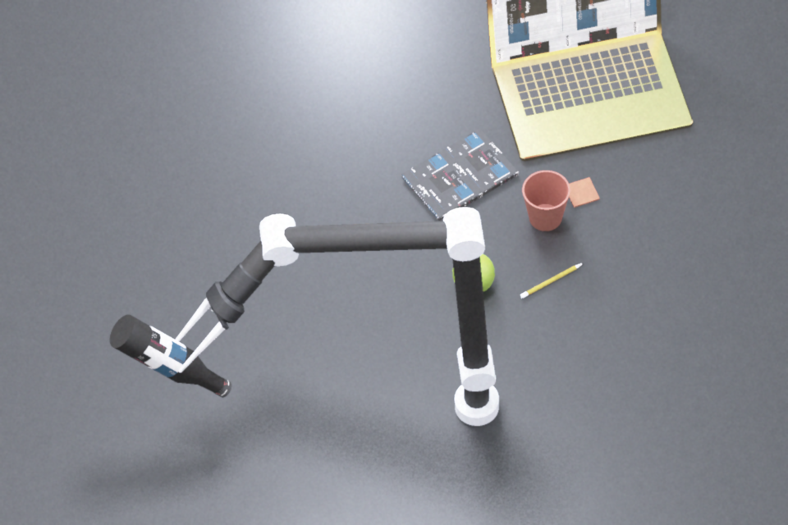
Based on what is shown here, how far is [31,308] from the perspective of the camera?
16.393 feet

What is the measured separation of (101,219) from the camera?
5098 millimetres

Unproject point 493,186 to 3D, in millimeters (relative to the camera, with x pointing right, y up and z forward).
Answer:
(182, 138, 5100)

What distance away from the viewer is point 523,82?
5.224 m

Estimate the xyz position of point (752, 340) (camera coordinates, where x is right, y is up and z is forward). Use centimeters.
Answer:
(63.0, -13.6, 491.5)

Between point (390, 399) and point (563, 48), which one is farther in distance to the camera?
point (563, 48)

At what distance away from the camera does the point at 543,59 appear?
5.253m

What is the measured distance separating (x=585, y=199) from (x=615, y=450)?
1.714 ft

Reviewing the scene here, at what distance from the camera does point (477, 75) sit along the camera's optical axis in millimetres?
5252

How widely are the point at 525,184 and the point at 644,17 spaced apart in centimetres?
46.2

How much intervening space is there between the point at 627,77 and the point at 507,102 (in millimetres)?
231

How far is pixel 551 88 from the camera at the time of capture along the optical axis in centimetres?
521.5

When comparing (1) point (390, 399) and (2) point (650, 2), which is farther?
(2) point (650, 2)

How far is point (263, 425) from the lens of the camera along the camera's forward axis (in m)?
4.849

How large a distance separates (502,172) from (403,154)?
0.622ft

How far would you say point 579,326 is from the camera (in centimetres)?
494.0
